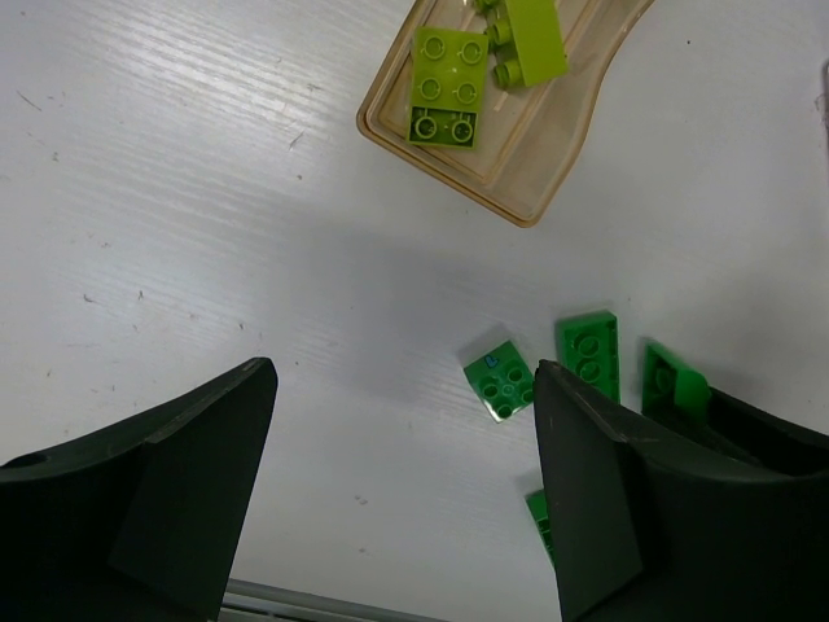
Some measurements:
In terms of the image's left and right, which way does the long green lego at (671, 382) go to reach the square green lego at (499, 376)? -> Left
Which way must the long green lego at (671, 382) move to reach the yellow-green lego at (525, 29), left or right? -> Left
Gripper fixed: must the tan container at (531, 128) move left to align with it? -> Yes
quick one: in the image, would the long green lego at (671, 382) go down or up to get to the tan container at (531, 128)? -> Up
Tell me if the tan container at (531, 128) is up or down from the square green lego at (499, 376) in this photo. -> Up
